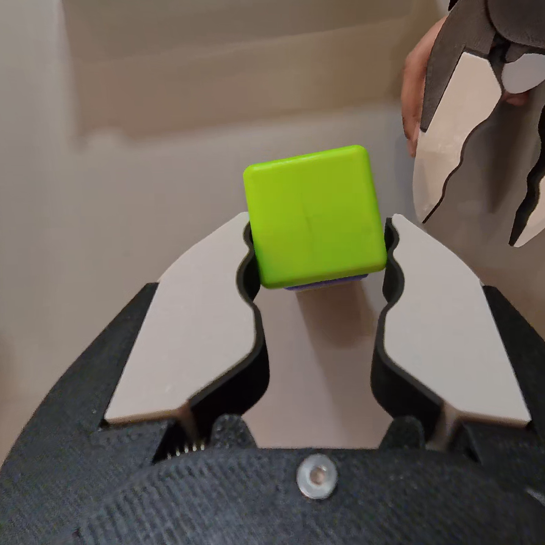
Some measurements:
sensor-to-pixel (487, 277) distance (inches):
8.7
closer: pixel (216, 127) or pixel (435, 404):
pixel (435, 404)
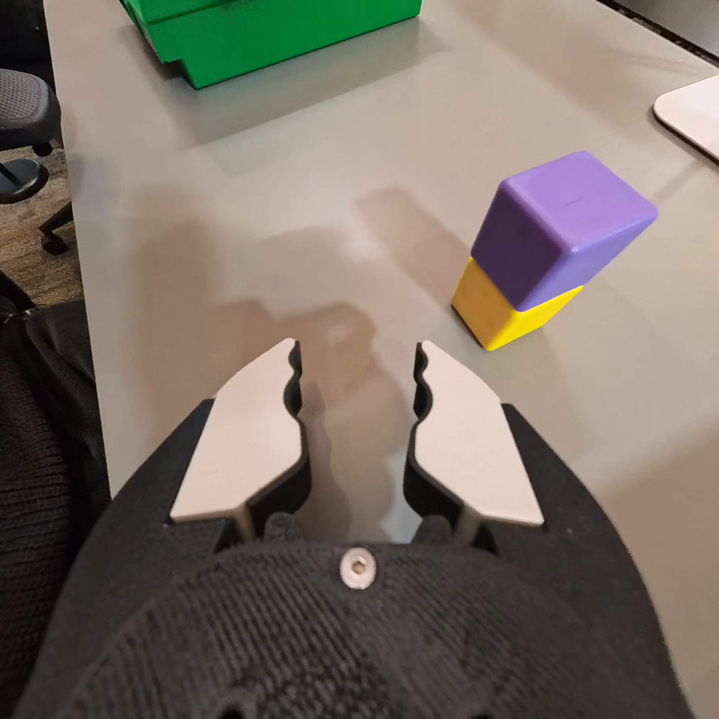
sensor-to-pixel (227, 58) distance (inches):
11.1
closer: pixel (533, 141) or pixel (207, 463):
pixel (207, 463)
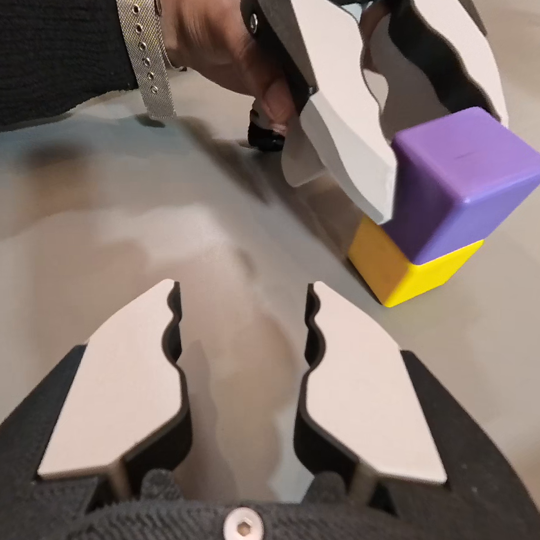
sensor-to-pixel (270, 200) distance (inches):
9.2
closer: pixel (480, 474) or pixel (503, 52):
pixel (480, 474)
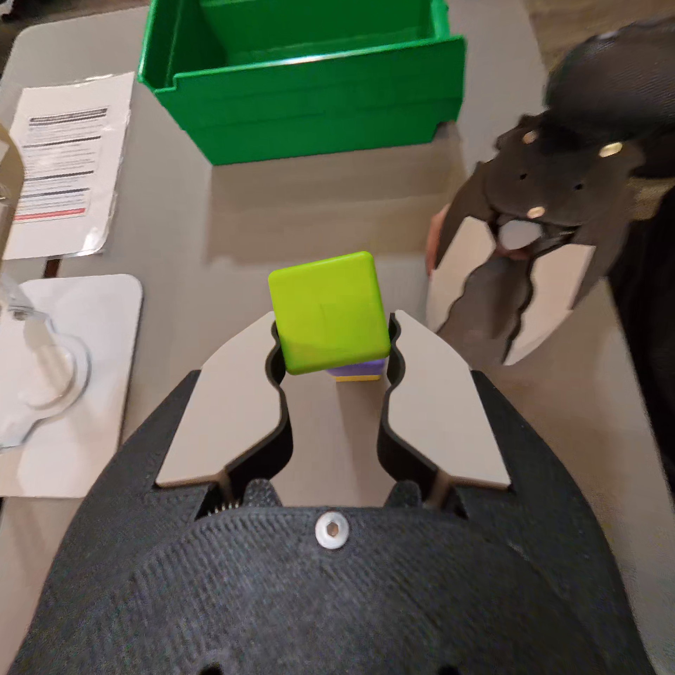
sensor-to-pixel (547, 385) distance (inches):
9.7
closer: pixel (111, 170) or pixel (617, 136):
pixel (617, 136)
